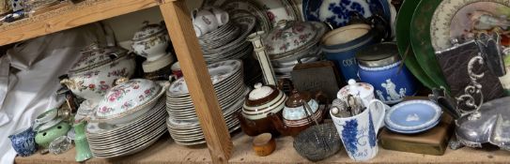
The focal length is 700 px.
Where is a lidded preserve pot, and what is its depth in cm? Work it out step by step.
Position in the image: (386, 72)
Edges: (366, 48), (404, 96)
Span in pixels = √((404 - 366)² + (96 - 48)²) = 61 px
True span ≈ 16.9 cm
Depth = focal length · true span / span in pixels = 700 · 16.9 / 61 = 193.9 cm
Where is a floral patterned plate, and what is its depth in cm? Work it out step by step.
Position in the image: (214, 74)
Edges: (168, 92), (241, 63)
Span in pixels = √((241 - 168)² + (92 - 63)²) = 79 px
True span ≈ 24.0 cm
Depth = focal length · true span / span in pixels = 700 · 24.0 / 79 = 212.7 cm
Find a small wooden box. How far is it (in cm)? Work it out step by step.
Position in the image: (420, 140)
Edges: (380, 144), (451, 134)
Span in pixels = √((451 - 380)² + (144 - 134)²) = 72 px
True span ≈ 17.9 cm
Depth = focal length · true span / span in pixels = 700 · 17.9 / 72 = 174.0 cm
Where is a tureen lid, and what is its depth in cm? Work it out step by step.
Position in the image: (127, 97)
Edges: (96, 111), (157, 83)
Span in pixels = √((157 - 96)² + (111 - 83)²) = 67 px
True span ≈ 20.2 cm
Depth = focal length · true span / span in pixels = 700 · 20.2 / 67 = 211.0 cm
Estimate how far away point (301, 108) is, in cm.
193.6
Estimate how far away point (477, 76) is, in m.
1.75
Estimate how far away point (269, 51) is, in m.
2.16
